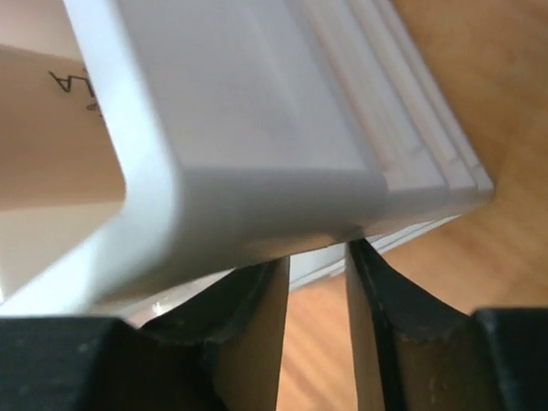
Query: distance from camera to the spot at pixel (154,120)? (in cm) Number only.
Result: 7.9
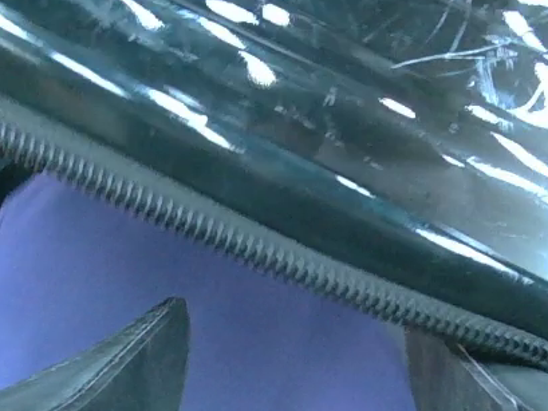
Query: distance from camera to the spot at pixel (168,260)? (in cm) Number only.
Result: 30.2
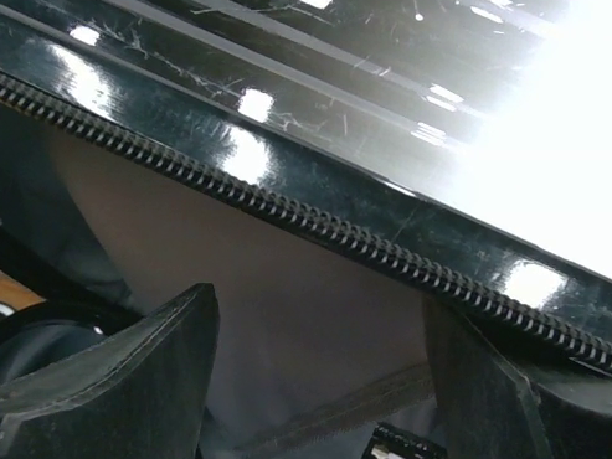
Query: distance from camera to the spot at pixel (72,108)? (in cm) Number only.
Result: 11.3
